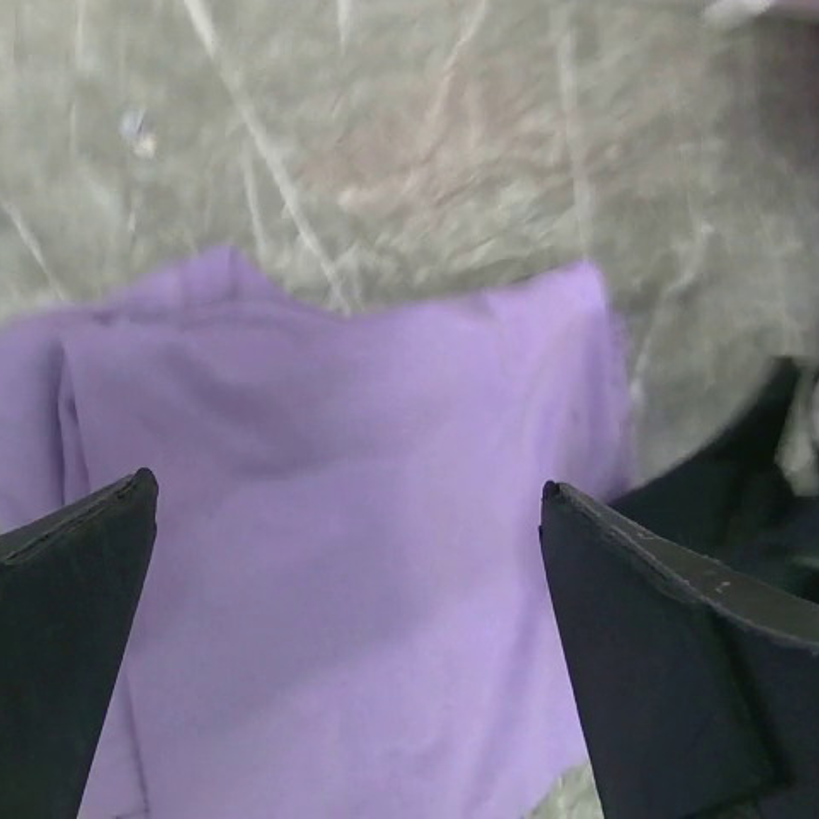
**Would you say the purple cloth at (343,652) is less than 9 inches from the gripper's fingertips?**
yes

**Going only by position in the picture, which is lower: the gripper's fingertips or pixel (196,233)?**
the gripper's fingertips

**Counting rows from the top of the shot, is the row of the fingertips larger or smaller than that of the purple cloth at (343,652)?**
smaller

